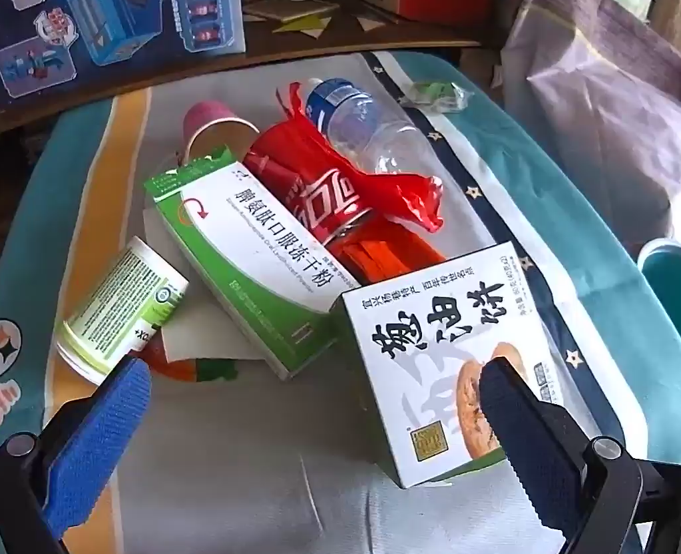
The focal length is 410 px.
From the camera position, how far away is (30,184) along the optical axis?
36.6 centimetres

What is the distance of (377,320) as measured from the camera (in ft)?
0.605

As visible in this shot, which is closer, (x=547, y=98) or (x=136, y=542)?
(x=136, y=542)

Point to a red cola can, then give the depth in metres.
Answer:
(316, 196), 0.274 metres

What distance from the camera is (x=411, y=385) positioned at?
7.02 inches

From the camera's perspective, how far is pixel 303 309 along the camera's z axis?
0.243 metres

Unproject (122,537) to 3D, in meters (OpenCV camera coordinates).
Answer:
(-0.123, 0.156, 0.178)

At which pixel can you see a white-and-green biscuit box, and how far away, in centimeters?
(451, 363), 18.3 centimeters

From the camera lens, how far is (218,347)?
243 mm

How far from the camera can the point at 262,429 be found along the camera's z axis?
0.232 metres

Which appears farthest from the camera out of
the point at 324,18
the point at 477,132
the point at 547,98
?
the point at 324,18

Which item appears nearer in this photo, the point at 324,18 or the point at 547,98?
the point at 547,98

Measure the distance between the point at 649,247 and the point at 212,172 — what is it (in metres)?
0.498

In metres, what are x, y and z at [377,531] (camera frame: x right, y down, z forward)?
(0.022, 0.140, 0.194)

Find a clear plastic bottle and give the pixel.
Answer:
(357,115)

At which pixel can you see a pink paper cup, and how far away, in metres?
(210, 129), 0.320 metres

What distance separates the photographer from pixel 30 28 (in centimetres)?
36.6

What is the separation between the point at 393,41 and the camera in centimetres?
55.4

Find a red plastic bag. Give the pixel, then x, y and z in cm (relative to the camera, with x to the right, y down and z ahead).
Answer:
(390, 182), at (3.5, -6.5, 27.6)

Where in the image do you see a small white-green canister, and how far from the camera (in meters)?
(120, 313), 0.215 meters

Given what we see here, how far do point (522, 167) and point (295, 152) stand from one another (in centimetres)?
25.6

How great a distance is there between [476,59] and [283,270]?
1.937 ft

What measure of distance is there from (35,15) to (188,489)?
0.599 meters
